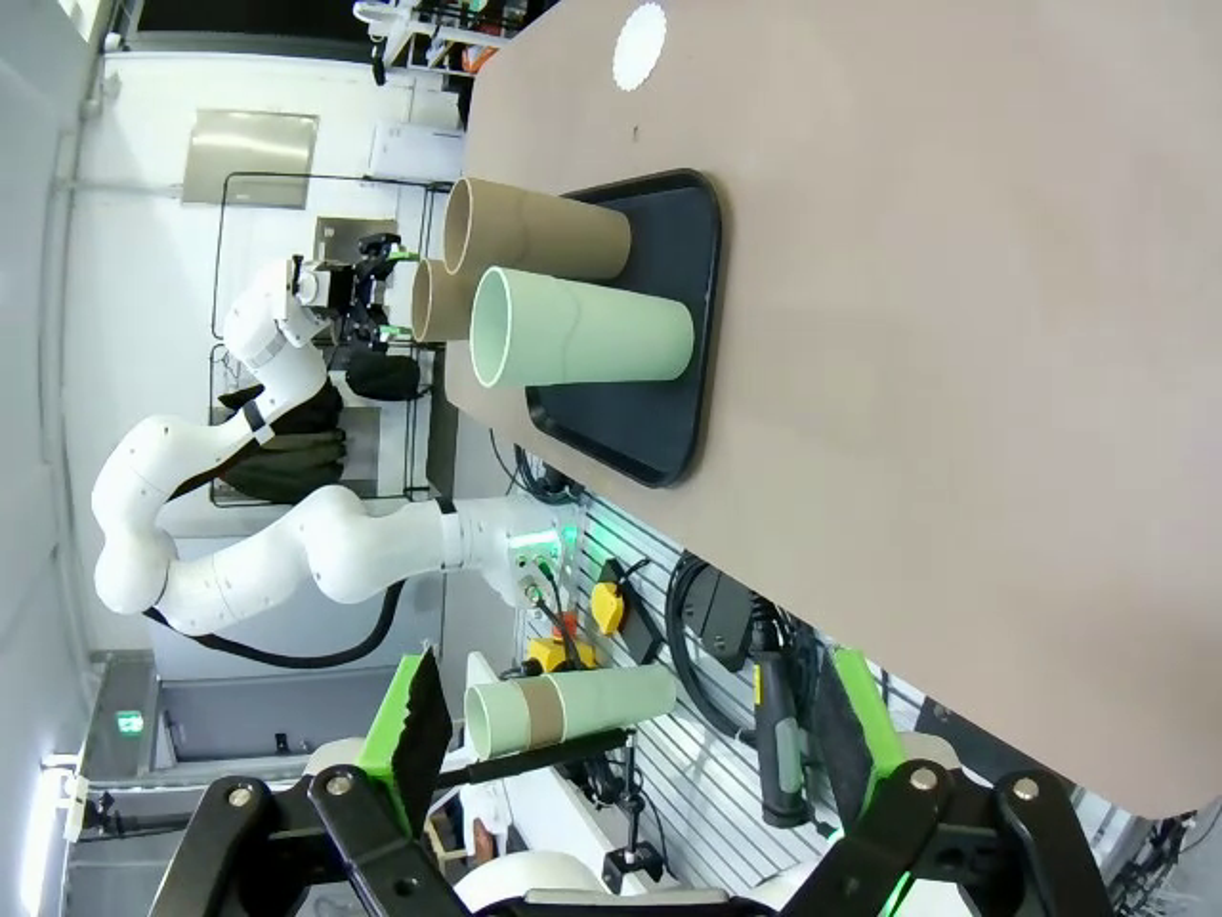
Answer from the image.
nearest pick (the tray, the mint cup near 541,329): the mint cup
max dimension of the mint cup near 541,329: 6.8 inches
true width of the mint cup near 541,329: 2.8 inches
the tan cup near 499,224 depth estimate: 21.3 inches
